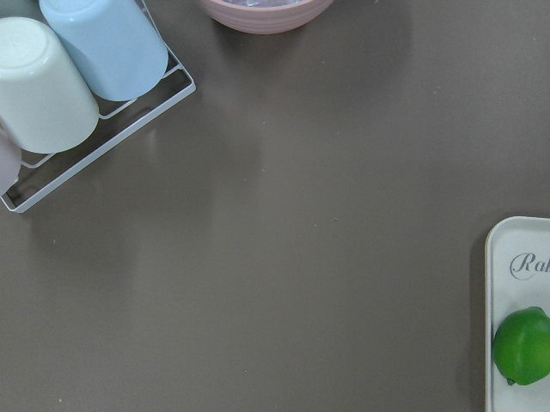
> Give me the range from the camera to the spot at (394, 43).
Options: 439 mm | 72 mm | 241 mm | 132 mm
439 mm
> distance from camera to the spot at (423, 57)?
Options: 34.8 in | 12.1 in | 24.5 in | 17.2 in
17.2 in
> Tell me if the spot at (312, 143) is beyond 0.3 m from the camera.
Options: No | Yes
Yes
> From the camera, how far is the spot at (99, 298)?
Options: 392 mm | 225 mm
392 mm
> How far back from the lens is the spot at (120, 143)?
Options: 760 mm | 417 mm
417 mm
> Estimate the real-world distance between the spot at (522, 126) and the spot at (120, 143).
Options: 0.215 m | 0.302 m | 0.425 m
0.425 m
